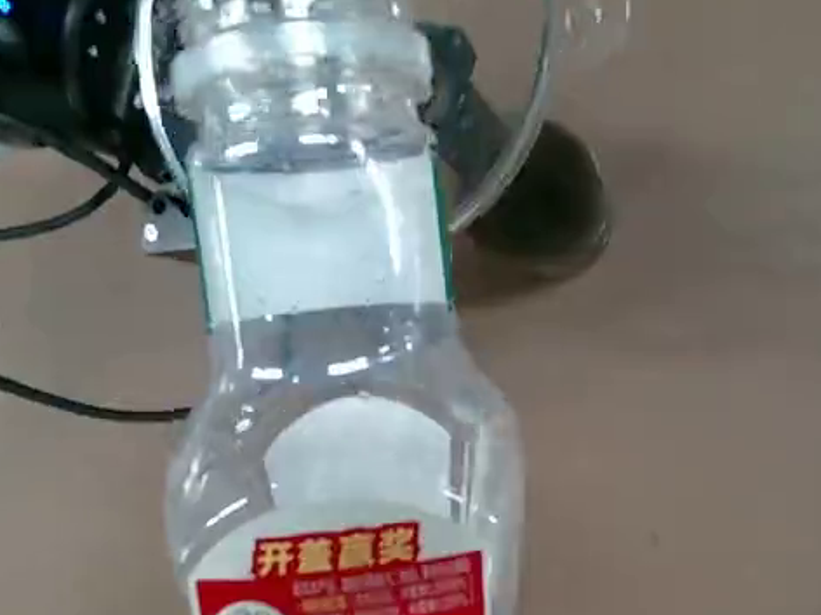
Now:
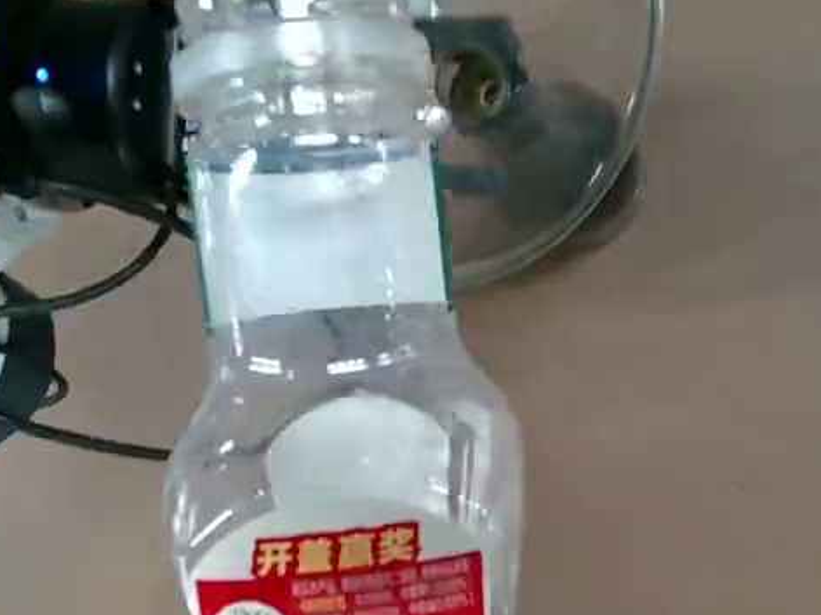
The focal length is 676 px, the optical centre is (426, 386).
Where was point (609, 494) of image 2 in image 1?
[524, 528]
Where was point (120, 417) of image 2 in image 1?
[55, 367]
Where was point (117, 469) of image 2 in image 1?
[41, 420]
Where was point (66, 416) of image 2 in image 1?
[0, 356]
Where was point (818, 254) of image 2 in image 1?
[761, 329]
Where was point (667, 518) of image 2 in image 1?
[575, 562]
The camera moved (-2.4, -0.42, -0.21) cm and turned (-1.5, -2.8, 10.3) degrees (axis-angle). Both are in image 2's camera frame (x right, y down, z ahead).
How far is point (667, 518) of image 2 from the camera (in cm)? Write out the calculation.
Match in image 1: (575, 562)
Lens distortion: small
With the camera's turn undone = (575, 562) rotated by (1.5, 2.8, -10.3) degrees = (637, 513)
Shift in x = 637 - 667 = -30 px
Pixels from centre = 637 - 426 = 211 px
Depth = (focal length * move right - pixels from centre * move ahead) / shift = (676 * (-2.4) - 211 * (-0.21)) / (-30) = (-1622.4 - (-44.31)) / (-30) = -1578.09 / (-30) = 52.6 cm
